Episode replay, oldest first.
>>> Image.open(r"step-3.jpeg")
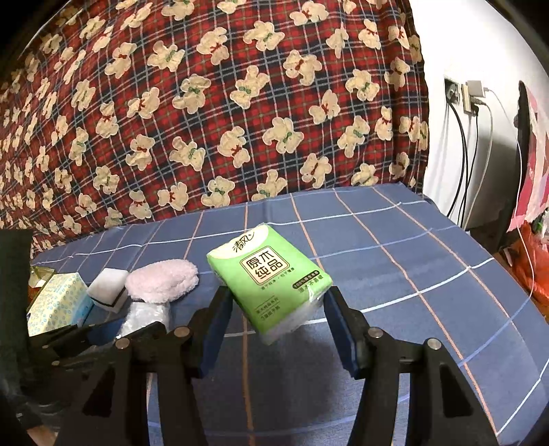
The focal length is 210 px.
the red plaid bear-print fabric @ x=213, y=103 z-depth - 31.2cm
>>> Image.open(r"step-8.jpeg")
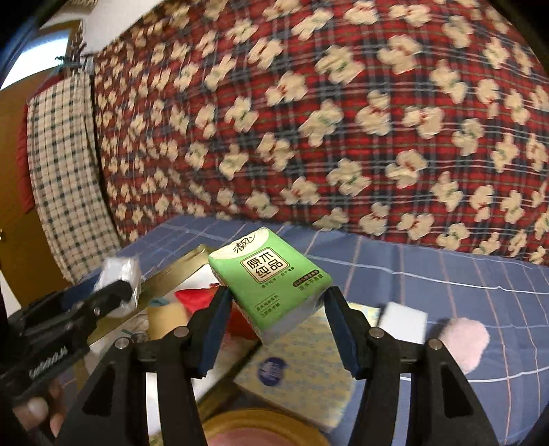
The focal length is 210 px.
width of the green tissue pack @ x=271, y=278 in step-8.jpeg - 4.7cm
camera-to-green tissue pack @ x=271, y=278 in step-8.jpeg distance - 11.3cm
